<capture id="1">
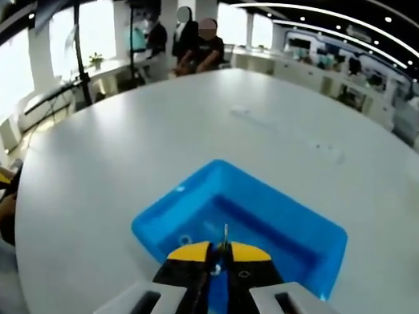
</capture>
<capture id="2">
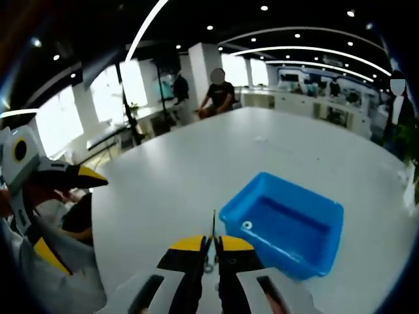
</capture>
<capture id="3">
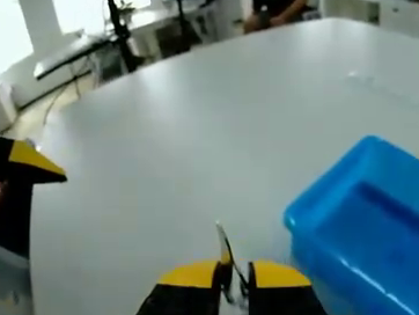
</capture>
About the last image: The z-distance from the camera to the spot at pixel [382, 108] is 29.8 cm.
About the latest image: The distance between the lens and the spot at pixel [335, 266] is 12.9 cm.
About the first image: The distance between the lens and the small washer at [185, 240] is 16.7 cm.
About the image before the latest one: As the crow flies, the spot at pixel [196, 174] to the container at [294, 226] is 26.0 cm.
